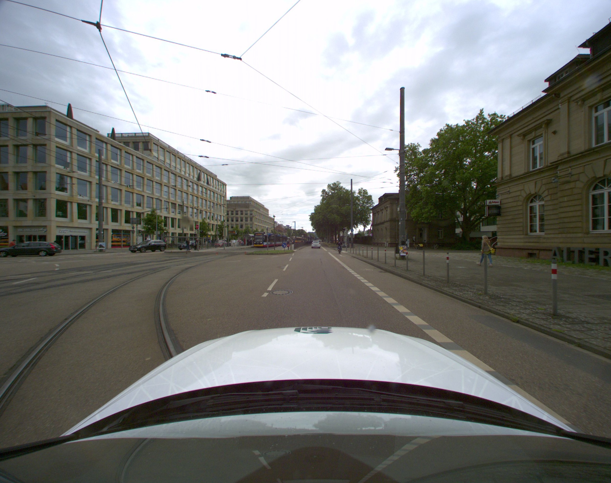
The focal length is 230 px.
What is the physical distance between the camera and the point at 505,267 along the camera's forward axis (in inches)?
460

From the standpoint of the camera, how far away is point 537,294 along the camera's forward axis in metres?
6.19

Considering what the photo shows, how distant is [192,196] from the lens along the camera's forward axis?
2632 inches

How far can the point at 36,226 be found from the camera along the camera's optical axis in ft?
105

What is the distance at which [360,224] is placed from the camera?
2717 inches

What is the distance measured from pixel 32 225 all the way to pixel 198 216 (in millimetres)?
38601

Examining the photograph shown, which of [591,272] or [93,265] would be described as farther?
[93,265]

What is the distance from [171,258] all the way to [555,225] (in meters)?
28.6

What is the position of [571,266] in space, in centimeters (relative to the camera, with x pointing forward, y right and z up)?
(1145, 1313, -131)

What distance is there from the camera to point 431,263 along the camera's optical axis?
14940 mm

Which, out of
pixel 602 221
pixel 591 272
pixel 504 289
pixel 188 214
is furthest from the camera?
pixel 188 214

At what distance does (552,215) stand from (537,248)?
2.25 meters

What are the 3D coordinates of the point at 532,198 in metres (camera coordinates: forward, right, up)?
(16.03, 15.59, 2.88)

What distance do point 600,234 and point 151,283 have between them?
20.7 m

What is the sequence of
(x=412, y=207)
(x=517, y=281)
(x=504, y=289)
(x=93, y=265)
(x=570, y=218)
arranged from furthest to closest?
1. (x=412, y=207)
2. (x=93, y=265)
3. (x=570, y=218)
4. (x=517, y=281)
5. (x=504, y=289)

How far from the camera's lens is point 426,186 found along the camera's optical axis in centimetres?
3564

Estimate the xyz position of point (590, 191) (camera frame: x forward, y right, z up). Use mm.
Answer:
(12117, 14878, 2527)

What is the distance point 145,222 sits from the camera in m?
41.1

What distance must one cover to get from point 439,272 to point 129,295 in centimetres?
1220

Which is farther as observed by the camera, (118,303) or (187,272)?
(187,272)

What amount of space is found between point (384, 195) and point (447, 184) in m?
18.3

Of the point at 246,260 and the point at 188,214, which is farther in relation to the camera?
the point at 188,214

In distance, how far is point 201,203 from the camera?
71.8 meters
